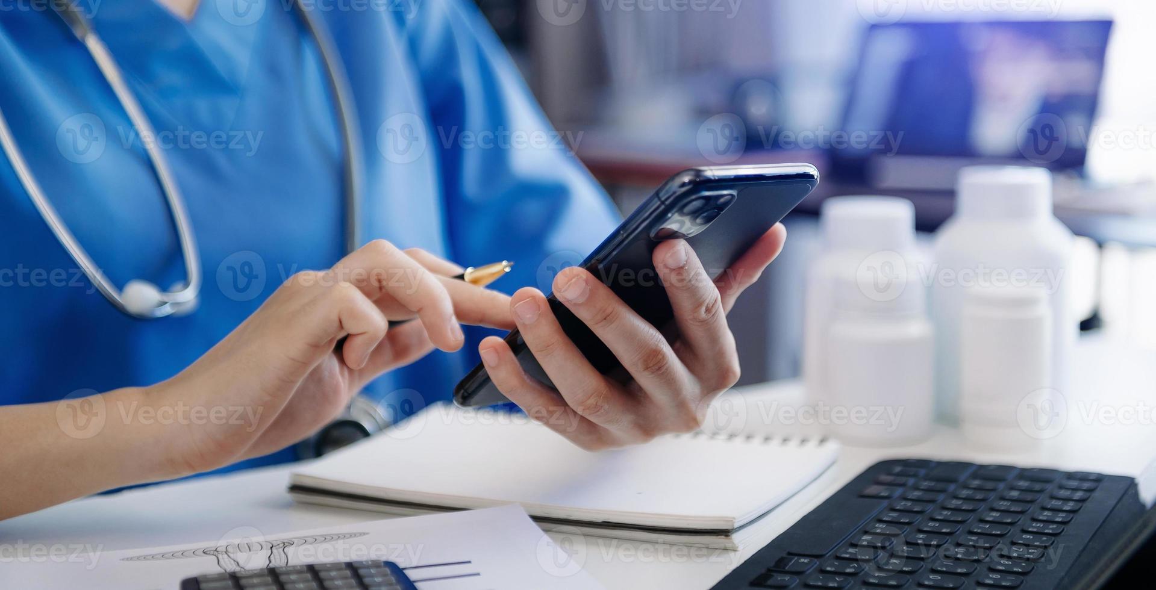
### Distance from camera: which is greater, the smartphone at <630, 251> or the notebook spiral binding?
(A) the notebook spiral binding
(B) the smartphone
A

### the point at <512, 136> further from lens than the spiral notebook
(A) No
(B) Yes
B

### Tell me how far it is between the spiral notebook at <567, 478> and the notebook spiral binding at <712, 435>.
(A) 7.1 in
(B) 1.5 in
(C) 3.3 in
C

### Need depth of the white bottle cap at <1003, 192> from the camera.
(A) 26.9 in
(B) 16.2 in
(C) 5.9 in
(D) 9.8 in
A

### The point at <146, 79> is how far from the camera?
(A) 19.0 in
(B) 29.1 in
B

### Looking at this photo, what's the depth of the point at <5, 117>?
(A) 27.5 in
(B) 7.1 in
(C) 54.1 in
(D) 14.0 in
A

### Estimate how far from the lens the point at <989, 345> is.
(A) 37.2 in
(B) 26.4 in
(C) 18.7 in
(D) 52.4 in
B

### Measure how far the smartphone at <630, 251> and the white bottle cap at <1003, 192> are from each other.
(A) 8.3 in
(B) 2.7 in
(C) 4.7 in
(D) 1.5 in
A

